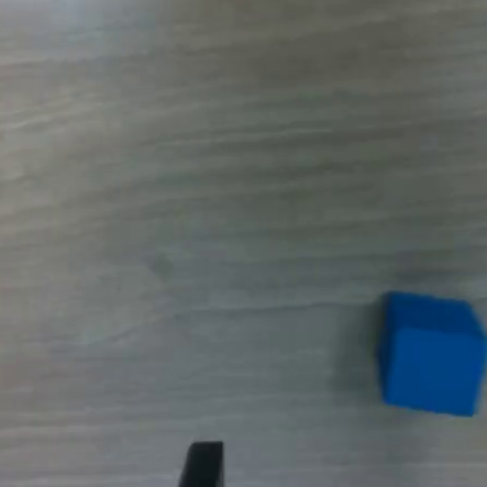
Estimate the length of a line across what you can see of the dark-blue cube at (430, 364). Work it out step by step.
Real size ~ 3.3 cm
Endpoints: (424, 409), (441, 299)
Apparent size = sqrt((441 - 424)**2 + (409 - 299)**2) = 111 px
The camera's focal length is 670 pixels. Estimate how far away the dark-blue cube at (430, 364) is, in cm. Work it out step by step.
Distance = focal length * real size / apparent size = 670 * 3.3 / 111 = 19.9 cm
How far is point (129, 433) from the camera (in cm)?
23.0
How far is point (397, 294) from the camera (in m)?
0.208
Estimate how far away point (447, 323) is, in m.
0.192
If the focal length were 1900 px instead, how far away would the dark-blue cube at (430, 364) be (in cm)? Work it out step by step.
Distance = focal length * real size / apparent size = 1900 * 3.3 / 111 = 56.5 cm
